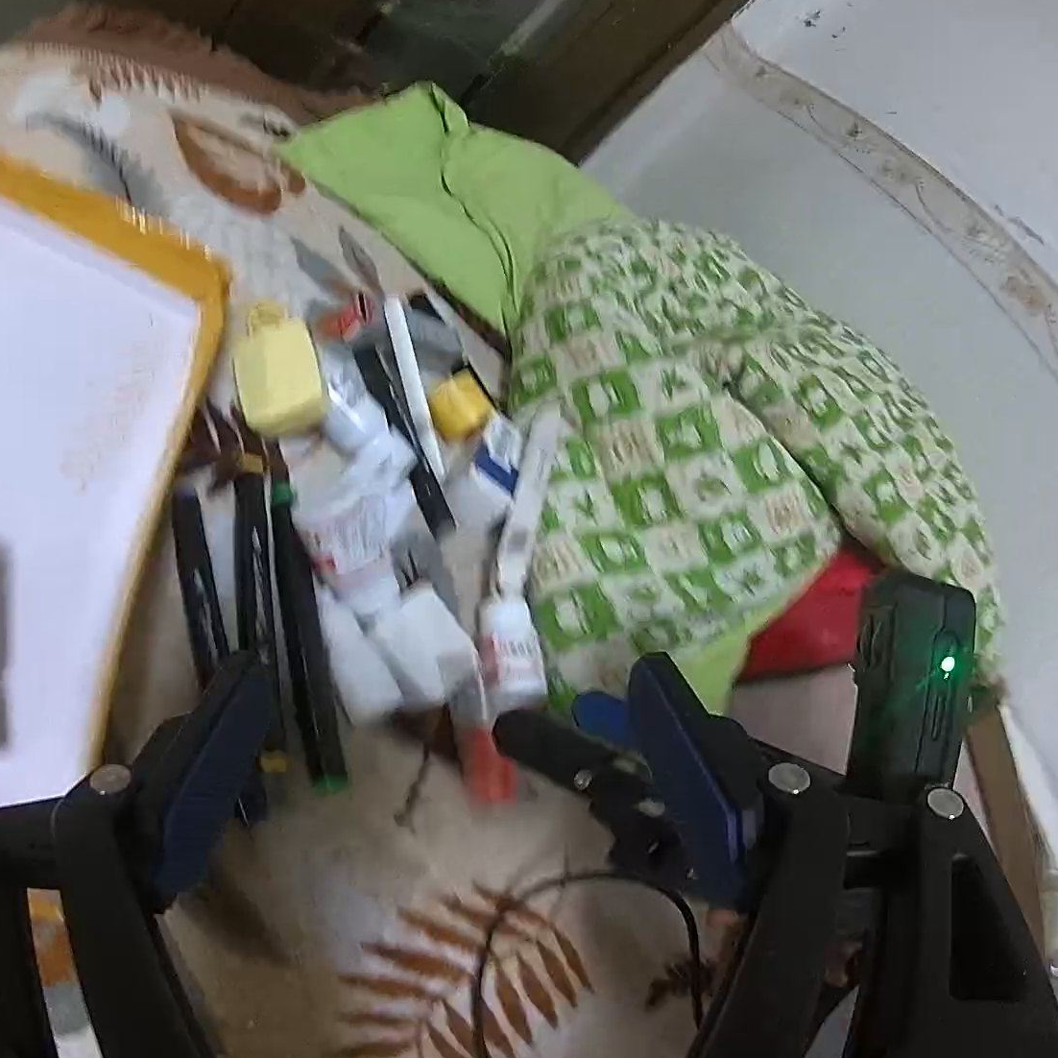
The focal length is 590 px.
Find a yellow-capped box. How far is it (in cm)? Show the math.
Location: (466, 418)
Endpoints: (442, 379), (474, 435)
Apparent span = √((474 - 442)² + (435 - 379)²) = 64 px
True span ≈ 4.3 cm
Distance from the camera = focal length × true span / apparent span = 590 × 4.3 / 64 = 39.6 cm
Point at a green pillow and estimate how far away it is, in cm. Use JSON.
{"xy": [475, 197], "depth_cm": 57.0}
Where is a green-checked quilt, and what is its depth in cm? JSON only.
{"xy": [725, 466], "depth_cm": 37.1}
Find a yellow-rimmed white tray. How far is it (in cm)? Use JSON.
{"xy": [5, 389], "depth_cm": 21.3}
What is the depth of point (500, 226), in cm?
54.1
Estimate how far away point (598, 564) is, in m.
0.35
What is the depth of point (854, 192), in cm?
69.4
